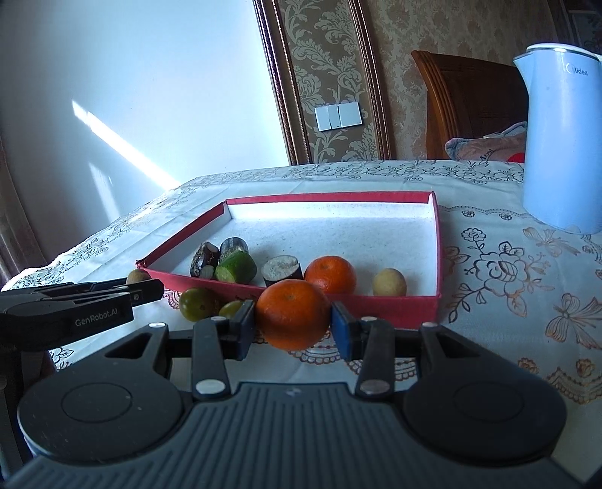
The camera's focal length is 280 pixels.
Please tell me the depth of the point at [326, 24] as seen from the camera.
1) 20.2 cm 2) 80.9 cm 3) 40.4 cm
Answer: 2)
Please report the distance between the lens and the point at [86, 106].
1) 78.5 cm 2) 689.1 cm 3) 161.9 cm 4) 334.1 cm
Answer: 1)
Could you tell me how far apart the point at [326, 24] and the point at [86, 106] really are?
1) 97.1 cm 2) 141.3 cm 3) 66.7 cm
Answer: 1)
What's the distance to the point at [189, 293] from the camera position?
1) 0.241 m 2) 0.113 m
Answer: 1)
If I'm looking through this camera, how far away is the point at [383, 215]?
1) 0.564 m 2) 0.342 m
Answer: 2)
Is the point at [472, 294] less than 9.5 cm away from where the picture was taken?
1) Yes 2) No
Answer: 2)
